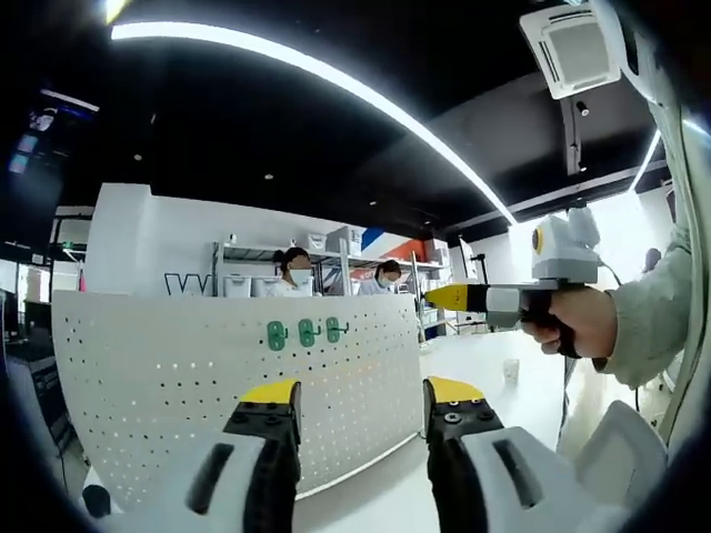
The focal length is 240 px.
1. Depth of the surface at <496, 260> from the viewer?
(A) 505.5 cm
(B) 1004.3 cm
A
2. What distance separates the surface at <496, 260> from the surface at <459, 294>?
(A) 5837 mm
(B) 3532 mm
A
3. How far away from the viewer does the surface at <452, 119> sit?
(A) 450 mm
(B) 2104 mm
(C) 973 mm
B
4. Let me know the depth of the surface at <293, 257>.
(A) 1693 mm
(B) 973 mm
A
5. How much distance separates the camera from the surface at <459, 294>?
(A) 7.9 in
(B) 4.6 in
A
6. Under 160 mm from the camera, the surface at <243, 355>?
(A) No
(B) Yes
A
